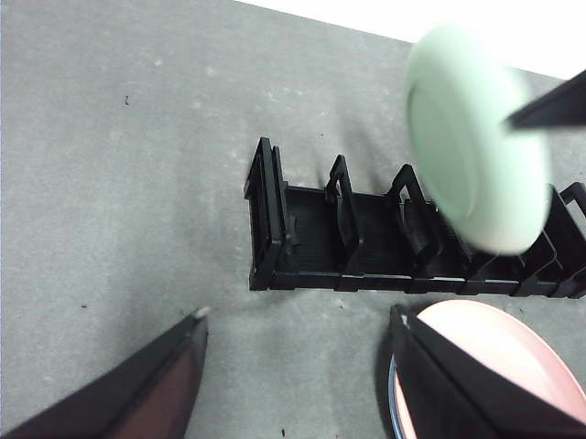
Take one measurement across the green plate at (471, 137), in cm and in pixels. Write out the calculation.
Actual size ≈ 16.9 cm
Edge pixels: (439, 26), (515, 253)
Apparent size = sqrt((515 - 439)^2 + (253 - 26)^2) = 239 px
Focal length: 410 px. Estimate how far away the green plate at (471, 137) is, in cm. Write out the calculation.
Depth = focal length * actual size / apparent size = 410 * 16.9 / 239 = 29.0 cm
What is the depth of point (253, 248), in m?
0.40
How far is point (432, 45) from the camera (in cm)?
29.6
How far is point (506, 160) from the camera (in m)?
0.25
